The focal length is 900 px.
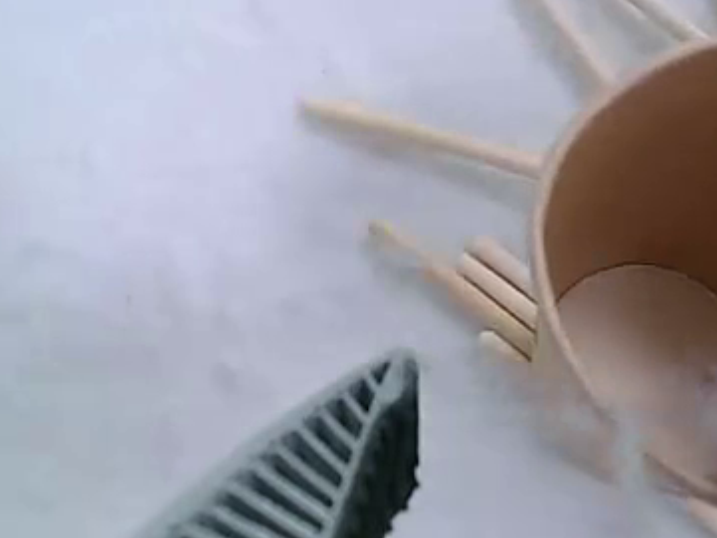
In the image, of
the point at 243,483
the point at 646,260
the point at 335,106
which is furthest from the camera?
the point at 335,106

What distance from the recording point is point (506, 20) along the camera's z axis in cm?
23.0

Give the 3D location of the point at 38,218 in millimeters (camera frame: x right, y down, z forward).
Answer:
(-84, -14, 252)

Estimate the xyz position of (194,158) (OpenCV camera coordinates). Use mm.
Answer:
(-43, -30, 244)

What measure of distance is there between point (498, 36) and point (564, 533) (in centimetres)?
12.4

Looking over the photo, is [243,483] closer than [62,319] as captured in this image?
Yes

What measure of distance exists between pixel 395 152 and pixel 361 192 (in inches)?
0.53

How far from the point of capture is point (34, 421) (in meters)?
0.24

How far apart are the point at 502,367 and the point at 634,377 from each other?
0.03m

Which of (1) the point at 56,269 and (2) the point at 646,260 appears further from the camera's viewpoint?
(1) the point at 56,269

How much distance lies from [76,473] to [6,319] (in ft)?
0.15

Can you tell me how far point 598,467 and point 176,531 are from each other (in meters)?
0.14

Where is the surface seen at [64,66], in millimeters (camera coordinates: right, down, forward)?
(-80, -56, 256)

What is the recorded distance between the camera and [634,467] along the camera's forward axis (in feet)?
0.69

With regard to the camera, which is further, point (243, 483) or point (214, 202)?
point (214, 202)

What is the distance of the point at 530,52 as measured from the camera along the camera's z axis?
227 millimetres

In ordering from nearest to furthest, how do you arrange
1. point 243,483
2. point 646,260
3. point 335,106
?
point 243,483 → point 646,260 → point 335,106

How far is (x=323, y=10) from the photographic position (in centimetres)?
24.1

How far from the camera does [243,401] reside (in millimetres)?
232

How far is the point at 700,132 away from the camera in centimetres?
15.4

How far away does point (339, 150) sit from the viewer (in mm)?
235

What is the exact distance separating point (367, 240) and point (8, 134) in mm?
105

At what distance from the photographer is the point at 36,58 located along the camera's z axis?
259 millimetres
